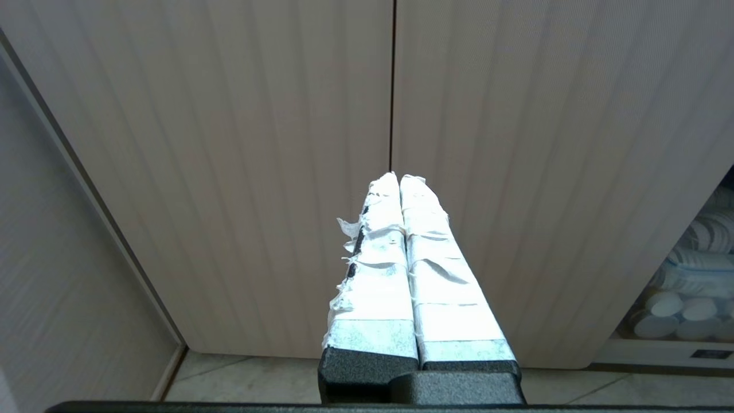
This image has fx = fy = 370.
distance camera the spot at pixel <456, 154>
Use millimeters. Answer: approximately 455mm
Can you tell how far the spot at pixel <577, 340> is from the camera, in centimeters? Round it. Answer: approximately 70cm
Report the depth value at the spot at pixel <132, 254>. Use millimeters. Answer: approximately 622mm
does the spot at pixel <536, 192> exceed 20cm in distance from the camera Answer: yes
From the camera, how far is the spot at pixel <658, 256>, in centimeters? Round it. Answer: approximately 55cm
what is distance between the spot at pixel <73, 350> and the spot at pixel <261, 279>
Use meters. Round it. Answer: approximately 0.28m
